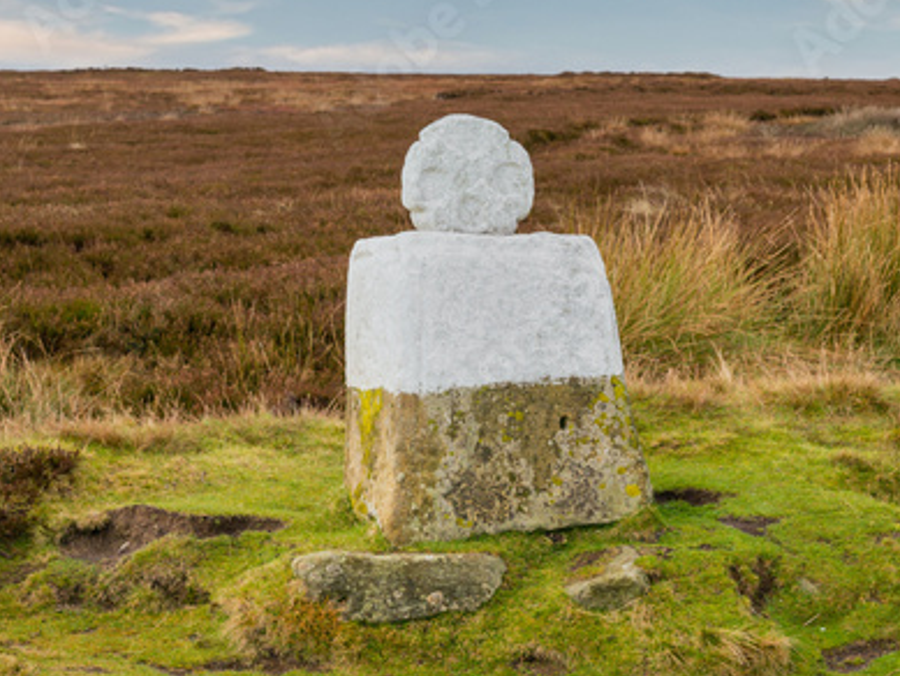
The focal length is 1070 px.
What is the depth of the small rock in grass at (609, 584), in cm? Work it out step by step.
Edge pixels: (571, 599), (638, 552)
True size ≈ 28.5 cm
Size in pixels = √((638 - 571)² + (599 - 552)²) = 82 px
Depth = focal length · true size / size in pixels = 1070 · 28.5 / 82 = 371.9 cm
